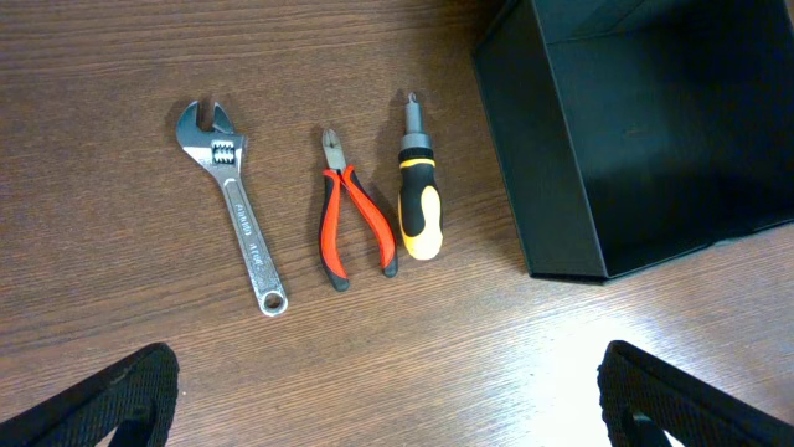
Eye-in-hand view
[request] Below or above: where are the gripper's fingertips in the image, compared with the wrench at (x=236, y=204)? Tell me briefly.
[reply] The gripper's fingertips appear below the wrench at (x=236, y=204) in the image.
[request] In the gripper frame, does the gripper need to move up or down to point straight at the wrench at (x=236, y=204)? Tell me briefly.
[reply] The gripper should go down.
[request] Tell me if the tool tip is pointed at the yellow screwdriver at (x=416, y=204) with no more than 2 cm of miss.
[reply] no
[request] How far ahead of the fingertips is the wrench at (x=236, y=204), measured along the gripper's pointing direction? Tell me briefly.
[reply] It's 17.3 cm.
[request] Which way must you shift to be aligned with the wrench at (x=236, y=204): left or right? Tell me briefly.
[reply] Left for the wrench at (x=236, y=204).
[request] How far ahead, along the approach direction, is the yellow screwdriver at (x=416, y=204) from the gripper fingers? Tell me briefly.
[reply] About 17.6 cm.
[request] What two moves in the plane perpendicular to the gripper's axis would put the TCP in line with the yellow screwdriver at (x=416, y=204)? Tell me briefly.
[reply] You'd move 1.2 cm to the right and 3.4 cm down.
